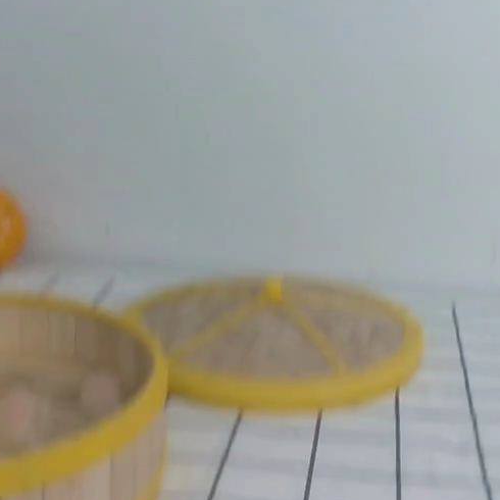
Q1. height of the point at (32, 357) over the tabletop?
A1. Approximately 35 mm

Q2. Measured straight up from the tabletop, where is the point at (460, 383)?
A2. Approximately 0 mm

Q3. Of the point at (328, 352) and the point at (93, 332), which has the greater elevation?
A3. The point at (93, 332)

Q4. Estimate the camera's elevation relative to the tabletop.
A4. Approximately 298 mm

